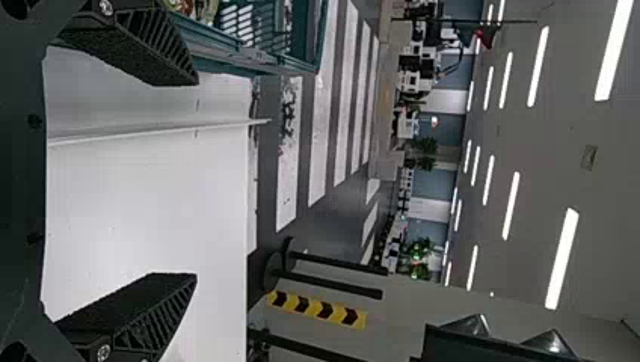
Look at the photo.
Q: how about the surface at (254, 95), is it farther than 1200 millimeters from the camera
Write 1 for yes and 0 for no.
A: 1
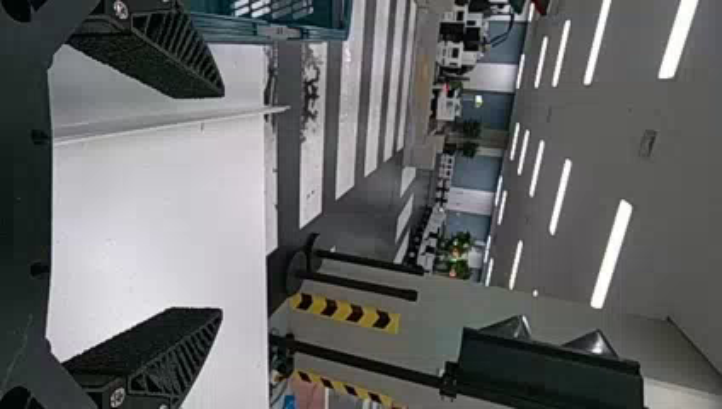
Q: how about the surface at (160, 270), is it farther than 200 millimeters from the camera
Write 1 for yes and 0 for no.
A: 1
